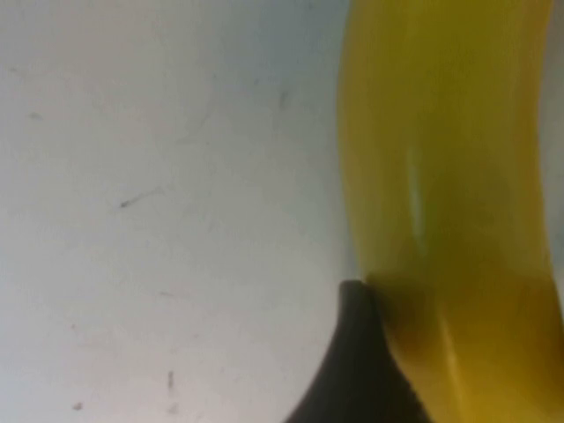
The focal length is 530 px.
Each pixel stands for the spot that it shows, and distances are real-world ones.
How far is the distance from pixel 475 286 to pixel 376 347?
2.7 centimetres

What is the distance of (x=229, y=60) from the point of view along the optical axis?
0.445 feet

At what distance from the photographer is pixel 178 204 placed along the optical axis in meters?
0.139

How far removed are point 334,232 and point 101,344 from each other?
2.70 inches

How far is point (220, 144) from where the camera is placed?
13.8cm

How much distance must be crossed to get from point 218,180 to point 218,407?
63 mm

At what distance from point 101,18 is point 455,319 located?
108 millimetres

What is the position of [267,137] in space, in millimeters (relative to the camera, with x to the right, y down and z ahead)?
(-3, -22, 139)

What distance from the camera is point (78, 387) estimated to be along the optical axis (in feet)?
0.474

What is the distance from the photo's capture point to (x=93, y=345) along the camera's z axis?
143 mm

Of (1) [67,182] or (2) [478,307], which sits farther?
(1) [67,182]

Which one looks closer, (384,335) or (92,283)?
(384,335)

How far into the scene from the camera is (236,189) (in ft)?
0.458

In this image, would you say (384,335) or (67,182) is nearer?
(384,335)

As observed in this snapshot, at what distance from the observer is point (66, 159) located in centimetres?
13.7

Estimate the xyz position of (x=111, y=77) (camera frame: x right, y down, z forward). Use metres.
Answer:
(-0.042, -0.037, 0.135)

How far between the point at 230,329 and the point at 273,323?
12 mm

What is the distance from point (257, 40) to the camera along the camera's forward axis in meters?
0.135

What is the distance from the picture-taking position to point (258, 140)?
0.455ft

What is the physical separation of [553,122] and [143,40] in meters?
0.107

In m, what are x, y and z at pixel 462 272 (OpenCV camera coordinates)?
(0.034, 0.009, 0.100)
